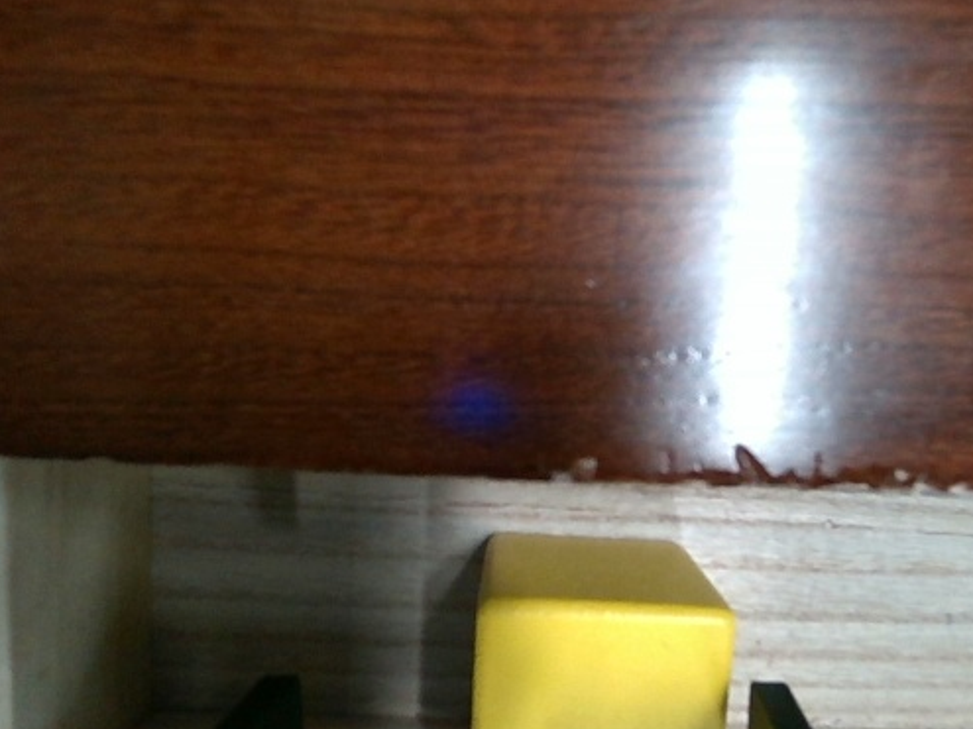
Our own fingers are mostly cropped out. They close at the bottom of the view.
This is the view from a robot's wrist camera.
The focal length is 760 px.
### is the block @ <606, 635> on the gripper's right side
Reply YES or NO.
YES.

